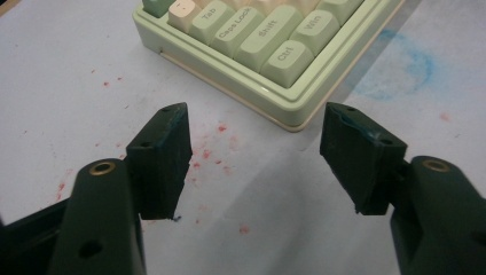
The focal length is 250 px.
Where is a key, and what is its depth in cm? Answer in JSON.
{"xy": [288, 63], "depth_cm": 11.8}
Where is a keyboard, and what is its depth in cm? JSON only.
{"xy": [274, 49], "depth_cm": 12.8}
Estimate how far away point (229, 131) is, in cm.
14.4
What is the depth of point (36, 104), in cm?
20.1
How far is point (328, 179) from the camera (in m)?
0.119
